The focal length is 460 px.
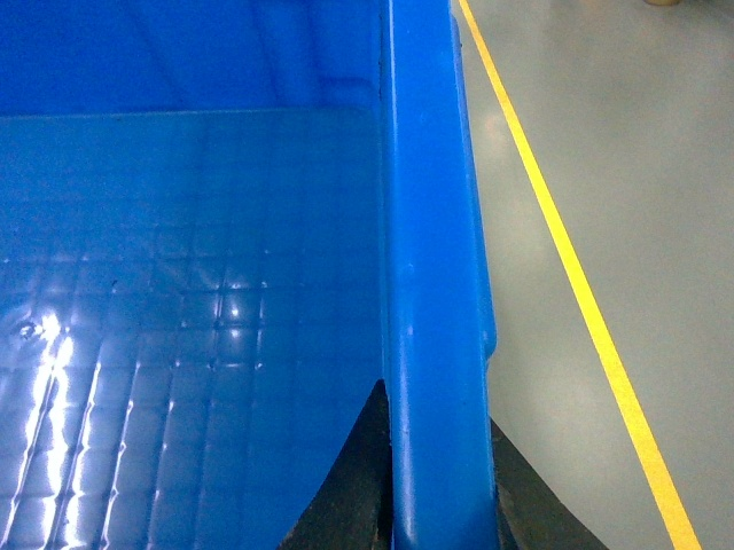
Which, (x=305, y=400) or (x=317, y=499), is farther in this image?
(x=305, y=400)

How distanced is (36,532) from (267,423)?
0.381ft

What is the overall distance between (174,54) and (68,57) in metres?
0.065

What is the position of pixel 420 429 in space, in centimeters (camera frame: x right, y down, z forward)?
(0.7, 2.3, 7.1)

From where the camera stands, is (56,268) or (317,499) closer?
(317,499)

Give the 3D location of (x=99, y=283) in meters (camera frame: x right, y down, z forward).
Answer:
(-0.157, 0.000, 0.260)

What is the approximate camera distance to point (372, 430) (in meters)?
0.076

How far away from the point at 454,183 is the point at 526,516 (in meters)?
0.055

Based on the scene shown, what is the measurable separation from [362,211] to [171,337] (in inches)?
5.02

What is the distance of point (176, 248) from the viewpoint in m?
0.268

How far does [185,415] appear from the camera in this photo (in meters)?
0.231

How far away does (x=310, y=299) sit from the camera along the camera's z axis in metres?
0.253

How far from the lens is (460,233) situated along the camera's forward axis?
0.082m

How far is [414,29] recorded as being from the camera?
102mm

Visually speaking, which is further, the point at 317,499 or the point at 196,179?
the point at 196,179

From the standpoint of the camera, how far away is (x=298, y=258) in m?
0.263

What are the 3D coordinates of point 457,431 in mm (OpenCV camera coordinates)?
(12, 23, 71)

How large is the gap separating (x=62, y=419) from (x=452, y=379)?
9.39 inches

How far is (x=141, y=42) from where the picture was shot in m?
0.259

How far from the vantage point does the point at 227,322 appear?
25.0 cm

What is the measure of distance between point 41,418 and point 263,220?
0.502 feet
